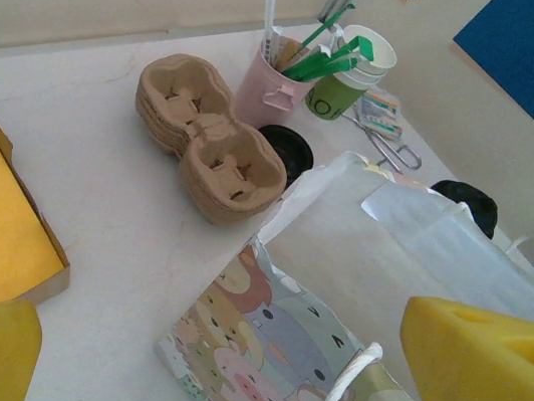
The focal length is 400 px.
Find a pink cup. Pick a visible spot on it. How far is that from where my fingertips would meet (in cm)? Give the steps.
Where the fingertips would meet: at (220, 319), depth ≈ 9.4 cm
Pink cup: at (267, 97), depth ≈ 52.9 cm
Ahead = object depth - fingertip depth = 52.9 - 9.4 = 43.5 cm
Right of the fingertips ≈ 7.1 cm
Down from the fingertips ≈ -13.4 cm
Straight-line distance = √(ahead² + right² + down²) = √(43.5² + 7.1² + (-13.4)²) = 46.1 cm
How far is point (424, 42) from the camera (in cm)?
74.4
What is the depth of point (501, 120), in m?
0.675
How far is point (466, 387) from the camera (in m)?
0.071
